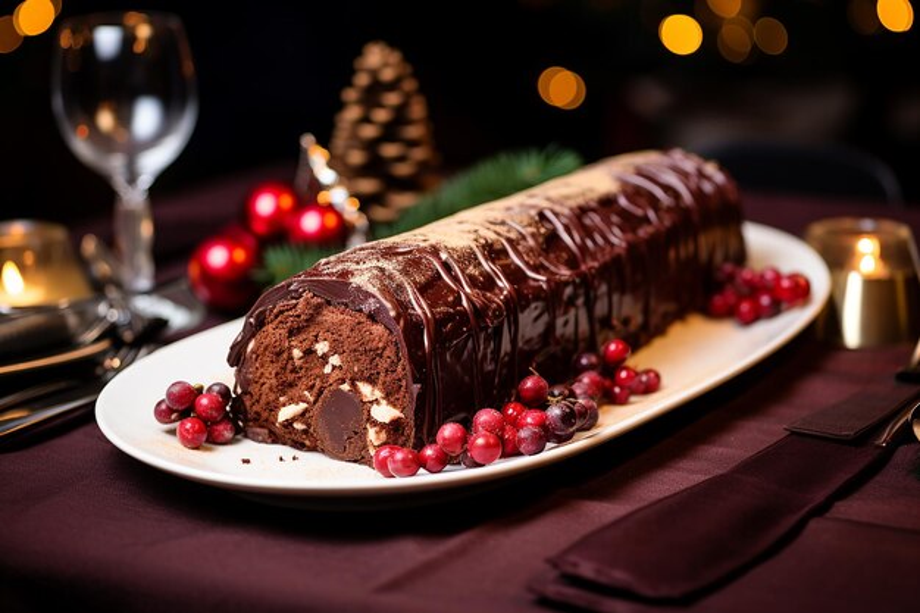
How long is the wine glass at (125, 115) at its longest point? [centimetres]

16.9 centimetres

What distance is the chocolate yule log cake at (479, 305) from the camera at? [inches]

34.2 inches

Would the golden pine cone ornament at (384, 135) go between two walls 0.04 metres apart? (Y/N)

N

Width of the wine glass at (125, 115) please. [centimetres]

8.4 centimetres

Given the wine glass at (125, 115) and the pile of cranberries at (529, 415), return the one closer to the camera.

The pile of cranberries

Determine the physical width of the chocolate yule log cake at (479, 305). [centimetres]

9.2 centimetres

